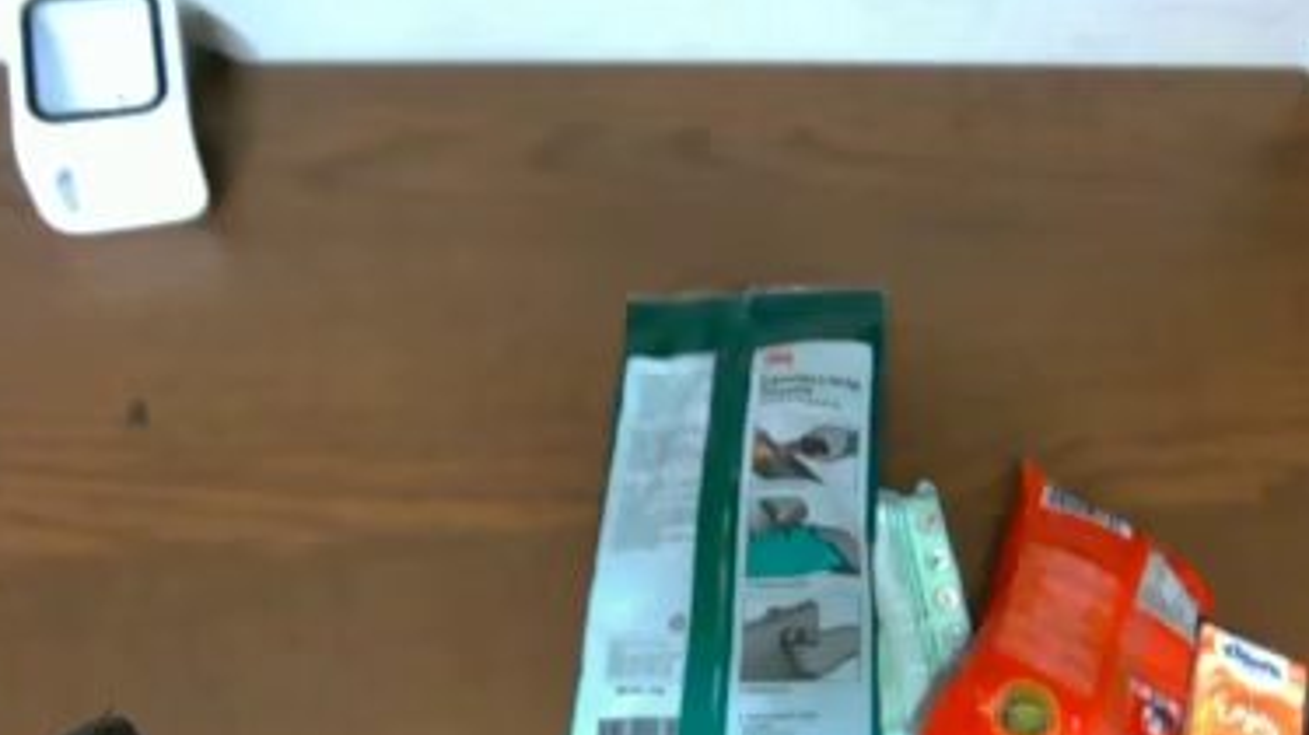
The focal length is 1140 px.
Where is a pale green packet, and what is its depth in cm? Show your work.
Position in the image: (915, 565)
Edge pixels: (916, 492), (926, 712)
Size in pixels = √((926 - 916)² + (712 - 492)²) = 220 px
True size ≈ 10.4 cm
Distance = focal length × true size / size in pixels = 1140 × 10.4 / 220 = 53.9 cm
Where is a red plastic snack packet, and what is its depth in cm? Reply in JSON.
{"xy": [1055, 719], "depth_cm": 47.6}
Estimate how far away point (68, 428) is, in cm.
56.3
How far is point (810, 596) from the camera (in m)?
0.49
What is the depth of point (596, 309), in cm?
63.5
